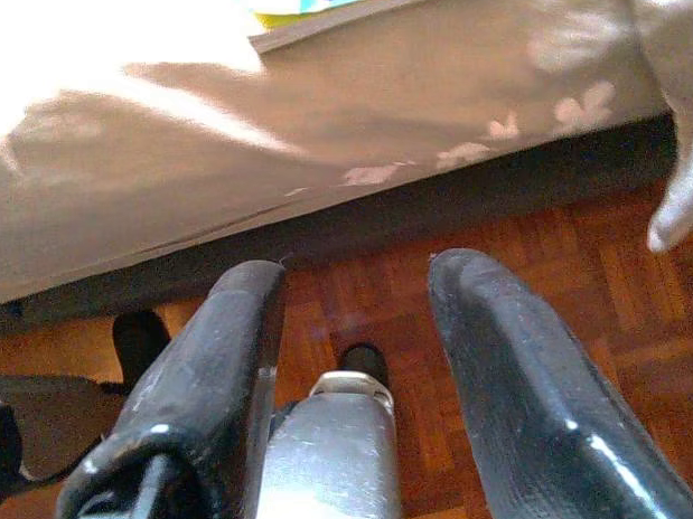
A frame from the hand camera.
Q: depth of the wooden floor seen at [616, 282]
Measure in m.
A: 0.668 m
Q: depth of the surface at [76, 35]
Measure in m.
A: 0.227 m
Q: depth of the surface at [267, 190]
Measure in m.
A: 0.301 m
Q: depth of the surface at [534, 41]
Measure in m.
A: 0.246 m
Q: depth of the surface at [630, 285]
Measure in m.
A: 0.667 m
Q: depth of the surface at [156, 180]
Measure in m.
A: 0.272 m
